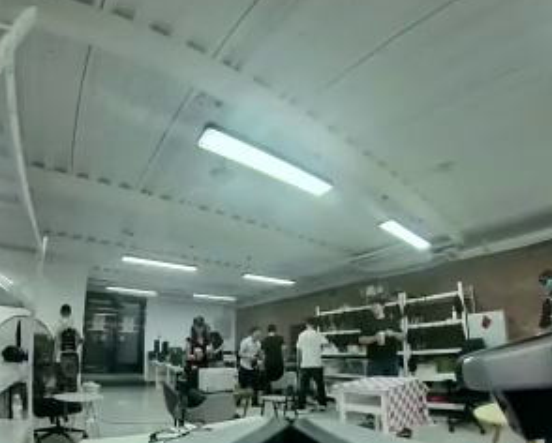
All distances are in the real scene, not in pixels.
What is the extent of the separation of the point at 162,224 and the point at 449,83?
12.209 feet

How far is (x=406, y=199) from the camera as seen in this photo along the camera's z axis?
3135mm

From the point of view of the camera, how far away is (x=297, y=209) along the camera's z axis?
11.954ft

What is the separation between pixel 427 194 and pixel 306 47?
2.377 meters

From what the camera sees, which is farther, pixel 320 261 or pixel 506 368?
pixel 320 261

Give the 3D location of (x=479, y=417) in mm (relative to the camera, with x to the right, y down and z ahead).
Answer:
(1206, 1096, 1166)

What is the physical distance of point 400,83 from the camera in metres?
1.876

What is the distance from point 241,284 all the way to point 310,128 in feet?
12.674

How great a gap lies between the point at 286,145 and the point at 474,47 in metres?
1.623

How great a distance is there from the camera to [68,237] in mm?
4158

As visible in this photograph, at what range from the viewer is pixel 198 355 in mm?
3185

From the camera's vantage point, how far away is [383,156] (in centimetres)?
266.2

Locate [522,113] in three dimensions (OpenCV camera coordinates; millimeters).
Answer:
(2022, -1002, 1905)

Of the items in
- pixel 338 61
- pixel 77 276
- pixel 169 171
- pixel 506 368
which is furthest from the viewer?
pixel 77 276

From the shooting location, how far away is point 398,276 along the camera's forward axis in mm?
4880

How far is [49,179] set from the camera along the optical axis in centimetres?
263.8

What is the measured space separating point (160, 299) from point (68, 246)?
1.886m

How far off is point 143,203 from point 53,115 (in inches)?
57.45

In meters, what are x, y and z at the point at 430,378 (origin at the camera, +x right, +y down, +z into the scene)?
(2.354, 2.284, 3.473)

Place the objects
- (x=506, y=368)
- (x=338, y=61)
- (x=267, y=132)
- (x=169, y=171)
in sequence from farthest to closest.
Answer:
(x=169, y=171) > (x=267, y=132) > (x=338, y=61) > (x=506, y=368)

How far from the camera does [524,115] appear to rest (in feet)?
6.294

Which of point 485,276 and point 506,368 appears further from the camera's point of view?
point 485,276

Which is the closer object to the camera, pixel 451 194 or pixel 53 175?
pixel 53 175
